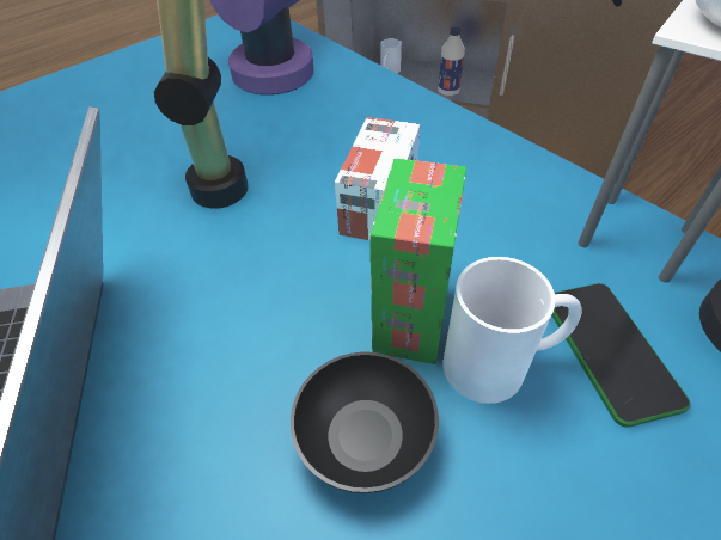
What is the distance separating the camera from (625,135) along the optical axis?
465 mm

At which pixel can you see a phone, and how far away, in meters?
(621, 360), 0.467 meters

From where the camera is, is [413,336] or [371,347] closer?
[413,336]

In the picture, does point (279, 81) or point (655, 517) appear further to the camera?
point (279, 81)

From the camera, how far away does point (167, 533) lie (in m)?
0.391

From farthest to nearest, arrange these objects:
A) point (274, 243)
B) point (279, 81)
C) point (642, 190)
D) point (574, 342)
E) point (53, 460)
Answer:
point (642, 190) > point (279, 81) > point (274, 243) > point (574, 342) > point (53, 460)

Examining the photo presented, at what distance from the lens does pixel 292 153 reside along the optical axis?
70.2cm

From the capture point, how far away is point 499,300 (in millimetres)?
454

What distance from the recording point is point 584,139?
1504 mm

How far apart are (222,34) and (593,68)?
0.963 m

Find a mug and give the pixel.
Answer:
[505,304]

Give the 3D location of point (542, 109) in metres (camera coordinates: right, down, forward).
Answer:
(0.523, -0.463, 1.475)

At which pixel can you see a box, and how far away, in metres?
[414,257], 0.377 metres

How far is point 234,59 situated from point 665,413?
74.5 centimetres

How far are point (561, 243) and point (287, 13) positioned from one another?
0.518m

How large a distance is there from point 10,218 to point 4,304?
15.7 centimetres

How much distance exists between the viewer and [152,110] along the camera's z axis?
0.783 metres

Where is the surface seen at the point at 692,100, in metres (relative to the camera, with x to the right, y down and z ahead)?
(1.352, -0.688, 2.079)

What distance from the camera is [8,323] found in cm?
51.1

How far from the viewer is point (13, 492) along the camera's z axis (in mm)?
255
